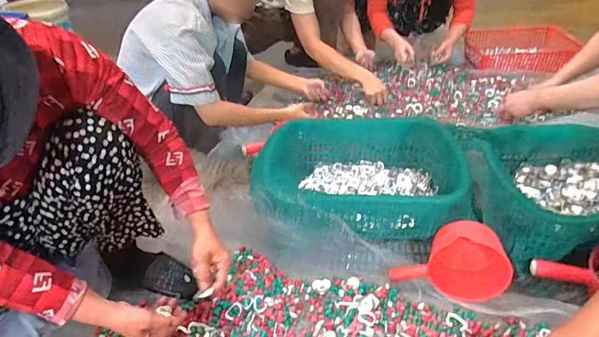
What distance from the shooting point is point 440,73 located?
161.0 cm

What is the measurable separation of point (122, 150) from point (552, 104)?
1.146m

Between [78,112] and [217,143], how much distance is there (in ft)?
2.516

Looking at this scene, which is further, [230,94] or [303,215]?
[230,94]

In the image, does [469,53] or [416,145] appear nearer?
[416,145]

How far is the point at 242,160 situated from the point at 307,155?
0.777 feet

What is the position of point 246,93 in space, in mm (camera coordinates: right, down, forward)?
(-252, -358, 1943)

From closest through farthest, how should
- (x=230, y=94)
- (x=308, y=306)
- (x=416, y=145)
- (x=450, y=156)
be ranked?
(x=308, y=306) → (x=450, y=156) → (x=416, y=145) → (x=230, y=94)

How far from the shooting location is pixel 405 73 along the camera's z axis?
1669 mm

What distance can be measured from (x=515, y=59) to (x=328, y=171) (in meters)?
1.138

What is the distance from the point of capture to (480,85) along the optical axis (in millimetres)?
1602

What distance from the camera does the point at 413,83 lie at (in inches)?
62.90

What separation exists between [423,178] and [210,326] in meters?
0.654

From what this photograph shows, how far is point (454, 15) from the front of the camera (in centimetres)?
179.6

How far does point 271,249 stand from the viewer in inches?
37.47

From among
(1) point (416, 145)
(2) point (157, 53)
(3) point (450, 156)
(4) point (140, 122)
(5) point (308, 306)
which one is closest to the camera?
(4) point (140, 122)

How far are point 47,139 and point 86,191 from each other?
10.2 cm

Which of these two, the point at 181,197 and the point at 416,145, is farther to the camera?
the point at 416,145

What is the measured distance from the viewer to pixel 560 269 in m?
0.779

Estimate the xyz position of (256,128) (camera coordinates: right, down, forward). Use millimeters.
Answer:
(-147, -136, 1397)

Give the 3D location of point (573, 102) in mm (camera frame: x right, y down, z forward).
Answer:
(762, -185, 1135)

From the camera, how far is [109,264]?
88.4cm

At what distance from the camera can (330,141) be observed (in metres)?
1.185
